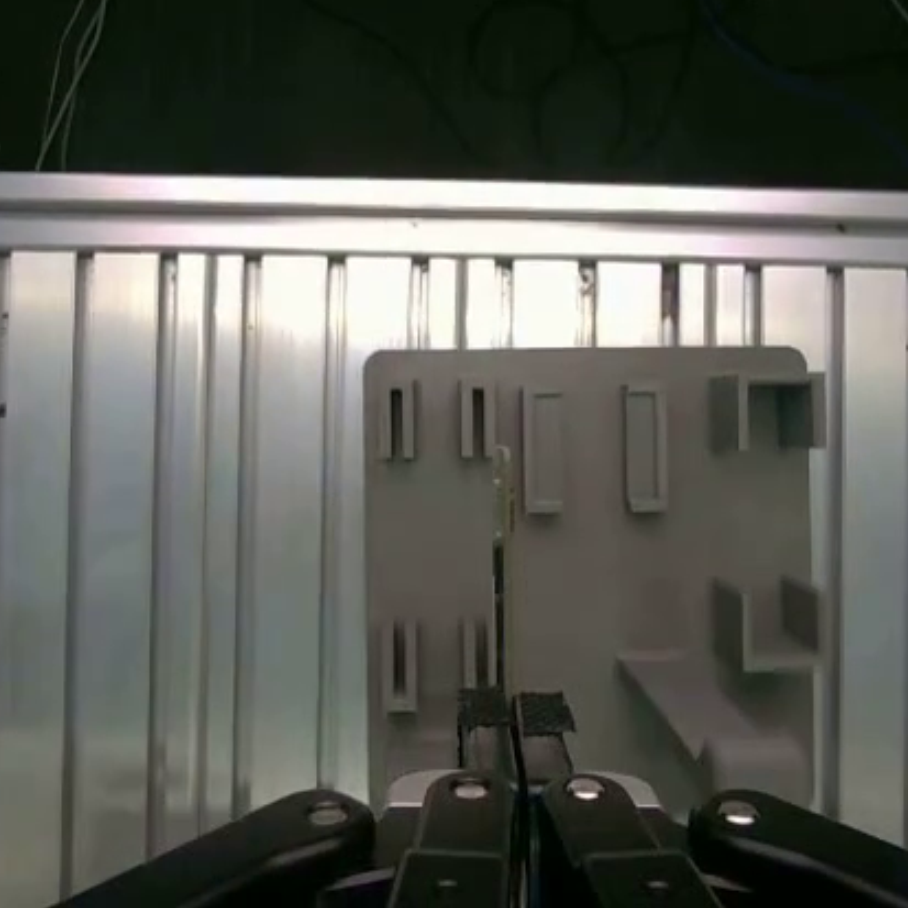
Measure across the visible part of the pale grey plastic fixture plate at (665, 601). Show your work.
True size ≈ 20.4 cm
Edges: (368, 581), (808, 577)
Size in pixels = sqrt((808 - 368)^2 + (581 - 577)^2) = 440 px
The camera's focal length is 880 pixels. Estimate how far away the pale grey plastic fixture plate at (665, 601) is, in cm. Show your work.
Depth = focal length * true size / size in pixels = 880 * 20.4 / 440 = 40.8 cm
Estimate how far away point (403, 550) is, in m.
0.402
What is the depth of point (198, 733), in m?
0.407
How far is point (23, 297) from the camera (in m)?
0.411
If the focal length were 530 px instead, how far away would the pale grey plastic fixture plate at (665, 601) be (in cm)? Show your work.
Depth = focal length * true size / size in pixels = 530 * 20.4 / 440 = 24.6 cm
